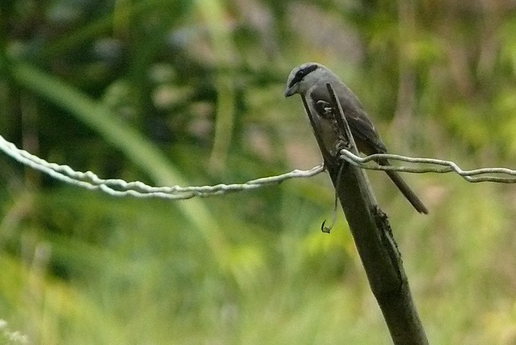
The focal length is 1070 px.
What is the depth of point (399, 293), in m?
0.873
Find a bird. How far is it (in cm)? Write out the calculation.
Location: (353, 114)
Edges: (296, 67), (427, 212)
Apparent size = sqrt((427 - 296)**2 + (212 - 67)**2) = 195 px
Physical size ~ 17.5 cm
Distance = focal length * physical size / apparent size = 1070 * 17.5 / 195 = 96.0 cm
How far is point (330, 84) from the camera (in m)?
0.920
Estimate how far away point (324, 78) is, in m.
0.940
